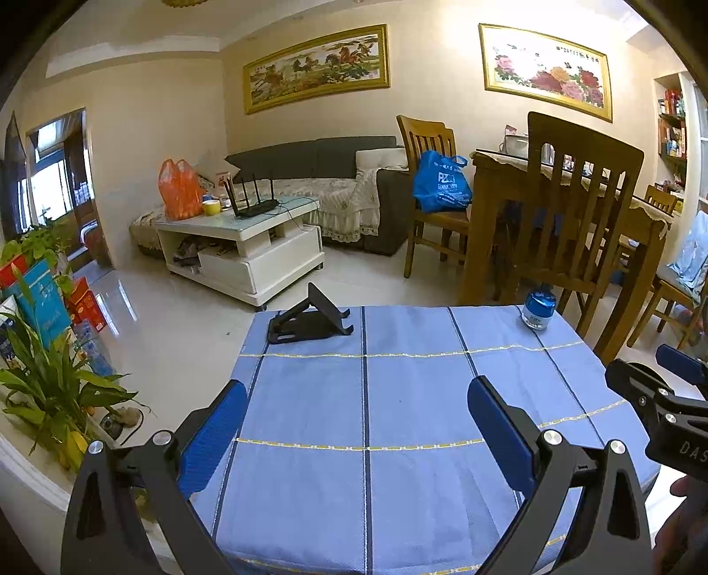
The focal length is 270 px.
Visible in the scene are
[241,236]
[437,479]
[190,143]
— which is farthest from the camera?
[190,143]

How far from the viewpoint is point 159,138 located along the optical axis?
2.00 metres

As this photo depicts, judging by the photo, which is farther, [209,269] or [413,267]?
[413,267]

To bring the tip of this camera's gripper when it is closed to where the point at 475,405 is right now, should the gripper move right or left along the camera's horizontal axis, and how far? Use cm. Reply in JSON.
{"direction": "right", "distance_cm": 4.9}

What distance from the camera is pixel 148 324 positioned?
4.089ft

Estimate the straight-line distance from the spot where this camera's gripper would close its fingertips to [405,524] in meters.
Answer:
0.20

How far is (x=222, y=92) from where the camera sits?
95.52 inches

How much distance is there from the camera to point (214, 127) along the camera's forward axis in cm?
257.8

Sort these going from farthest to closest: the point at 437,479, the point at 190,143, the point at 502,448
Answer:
the point at 190,143 > the point at 437,479 > the point at 502,448

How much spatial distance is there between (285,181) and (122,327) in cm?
189.1

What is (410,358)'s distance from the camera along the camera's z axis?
0.39 metres

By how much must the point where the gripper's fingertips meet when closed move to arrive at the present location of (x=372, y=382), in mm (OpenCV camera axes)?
(23, 71, 230)

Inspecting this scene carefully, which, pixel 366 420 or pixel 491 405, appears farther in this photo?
pixel 366 420

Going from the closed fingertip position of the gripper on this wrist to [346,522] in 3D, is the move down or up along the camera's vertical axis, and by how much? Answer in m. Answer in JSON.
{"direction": "down", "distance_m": 0.177}

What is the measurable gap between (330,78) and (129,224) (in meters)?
2.54

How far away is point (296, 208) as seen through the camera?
4.293 feet

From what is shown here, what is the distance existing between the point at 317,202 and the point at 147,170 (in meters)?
2.30

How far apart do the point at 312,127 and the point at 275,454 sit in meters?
2.85

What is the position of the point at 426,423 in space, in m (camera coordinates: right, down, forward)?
(0.085, 0.143, 0.299)

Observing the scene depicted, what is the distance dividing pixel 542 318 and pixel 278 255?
120.4cm

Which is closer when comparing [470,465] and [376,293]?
[470,465]

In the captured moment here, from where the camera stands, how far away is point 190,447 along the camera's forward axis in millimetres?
63

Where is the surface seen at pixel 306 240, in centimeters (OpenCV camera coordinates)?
(-27.9, -36.5, 149.0)

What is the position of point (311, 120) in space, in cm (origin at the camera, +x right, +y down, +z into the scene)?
(-45.0, -186.4, 226.6)

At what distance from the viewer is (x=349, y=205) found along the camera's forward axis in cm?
164.1

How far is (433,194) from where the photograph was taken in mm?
1191

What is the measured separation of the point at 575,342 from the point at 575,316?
1.14 m
